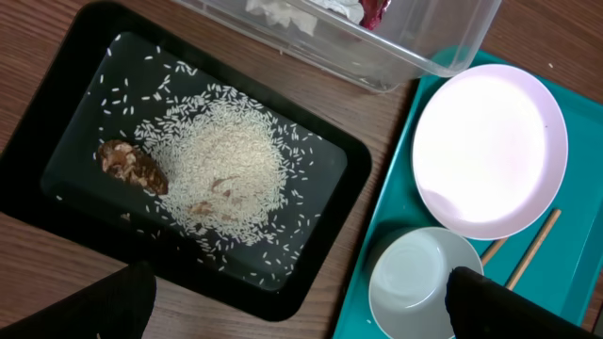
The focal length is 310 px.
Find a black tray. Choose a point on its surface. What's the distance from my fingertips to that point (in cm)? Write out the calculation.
Where the fingertips would meet: pixel (299, 278), depth ≈ 9.5 cm
Black tray: pixel (61, 196), depth ≈ 27.3 cm
Forward = object depth - fingertip depth = 27.3 - 9.5 = 17.8 cm
Right of the fingertips ≈ -21.6 cm
Down from the fingertips ≈ -1.0 cm
Distance = √(forward² + right² + down²) = √(17.8² + (-21.6)² + (-1.0)²) = 28.0 cm
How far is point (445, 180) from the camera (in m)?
0.334
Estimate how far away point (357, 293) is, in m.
0.329
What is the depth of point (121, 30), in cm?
26.8
